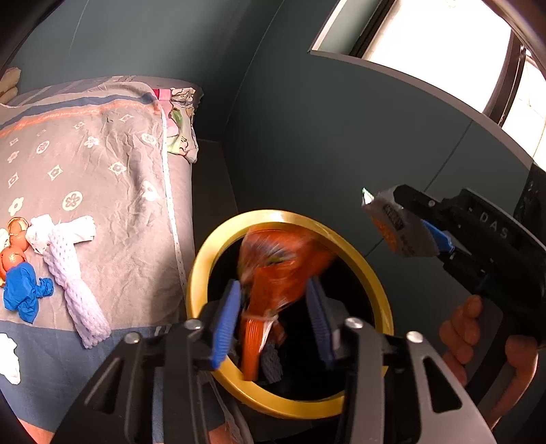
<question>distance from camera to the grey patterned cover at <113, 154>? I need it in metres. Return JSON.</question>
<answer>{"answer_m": 0.326}</answer>
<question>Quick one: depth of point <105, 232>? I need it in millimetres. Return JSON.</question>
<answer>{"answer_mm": 230}</answer>
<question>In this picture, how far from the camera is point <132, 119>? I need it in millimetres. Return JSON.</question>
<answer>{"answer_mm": 386}</answer>
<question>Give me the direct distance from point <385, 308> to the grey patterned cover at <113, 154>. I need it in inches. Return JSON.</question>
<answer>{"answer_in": 22.8}</answer>
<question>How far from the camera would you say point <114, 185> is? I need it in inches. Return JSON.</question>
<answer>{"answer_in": 11.4}</answer>
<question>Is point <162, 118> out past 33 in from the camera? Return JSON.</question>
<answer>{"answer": false}</answer>
